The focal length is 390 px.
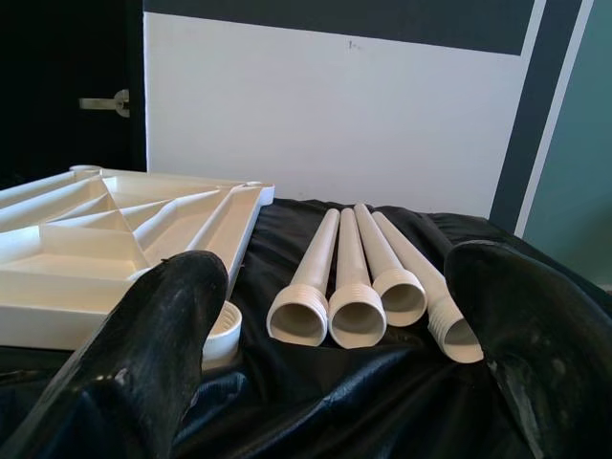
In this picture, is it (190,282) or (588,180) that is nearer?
(190,282)

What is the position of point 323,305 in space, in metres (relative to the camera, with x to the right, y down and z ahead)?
(0.016, 0.068, 0.318)

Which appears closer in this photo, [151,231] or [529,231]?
[151,231]

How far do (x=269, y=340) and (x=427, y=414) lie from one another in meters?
0.121

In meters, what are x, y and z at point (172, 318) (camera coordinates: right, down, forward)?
(-0.024, 0.017, 0.070)

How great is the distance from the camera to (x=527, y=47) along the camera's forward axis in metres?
0.772

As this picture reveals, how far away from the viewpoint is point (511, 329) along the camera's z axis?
77 mm

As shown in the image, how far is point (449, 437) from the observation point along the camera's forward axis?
8.58 inches

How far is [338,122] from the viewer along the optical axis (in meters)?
0.818

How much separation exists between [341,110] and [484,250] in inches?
30.15

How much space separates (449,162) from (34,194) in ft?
2.483

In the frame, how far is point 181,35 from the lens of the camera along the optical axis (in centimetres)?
79.3

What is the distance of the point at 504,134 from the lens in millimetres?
812

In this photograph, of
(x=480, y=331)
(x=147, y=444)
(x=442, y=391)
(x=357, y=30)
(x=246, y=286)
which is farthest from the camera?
(x=357, y=30)

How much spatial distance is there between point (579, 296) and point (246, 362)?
0.237m

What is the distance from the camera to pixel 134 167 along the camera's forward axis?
2.782ft

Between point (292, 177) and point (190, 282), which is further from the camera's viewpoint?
point (292, 177)

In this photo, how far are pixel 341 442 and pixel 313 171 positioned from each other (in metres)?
0.664

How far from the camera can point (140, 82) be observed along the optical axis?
814 mm

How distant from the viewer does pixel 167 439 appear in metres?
0.068

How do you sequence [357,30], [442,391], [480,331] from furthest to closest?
1. [357,30]
2. [442,391]
3. [480,331]

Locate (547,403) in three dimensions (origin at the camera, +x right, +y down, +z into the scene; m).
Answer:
(0.042, 0.031, 0.067)
